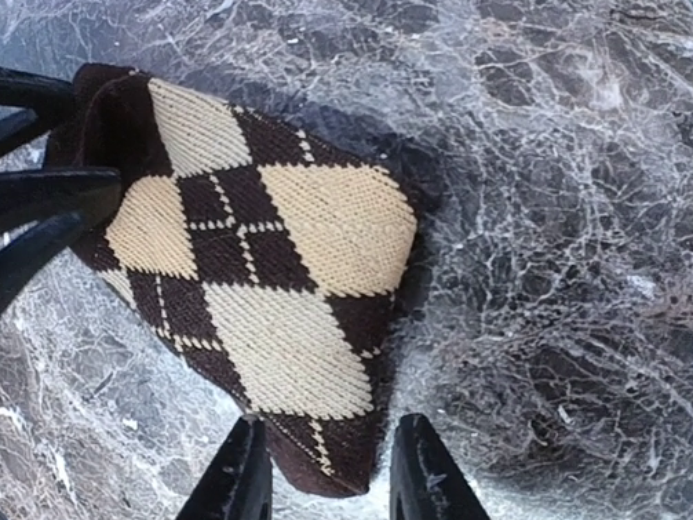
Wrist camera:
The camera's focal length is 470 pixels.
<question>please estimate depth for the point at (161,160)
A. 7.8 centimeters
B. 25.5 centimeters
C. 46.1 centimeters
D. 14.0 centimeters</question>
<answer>D. 14.0 centimeters</answer>
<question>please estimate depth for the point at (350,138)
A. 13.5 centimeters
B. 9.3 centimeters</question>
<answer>A. 13.5 centimeters</answer>
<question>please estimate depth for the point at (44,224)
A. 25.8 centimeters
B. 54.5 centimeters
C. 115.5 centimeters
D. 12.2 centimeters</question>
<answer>D. 12.2 centimeters</answer>
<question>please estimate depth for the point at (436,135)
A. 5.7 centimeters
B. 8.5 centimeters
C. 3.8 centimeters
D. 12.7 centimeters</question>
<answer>D. 12.7 centimeters</answer>
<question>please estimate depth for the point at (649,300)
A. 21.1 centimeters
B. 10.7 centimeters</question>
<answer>B. 10.7 centimeters</answer>
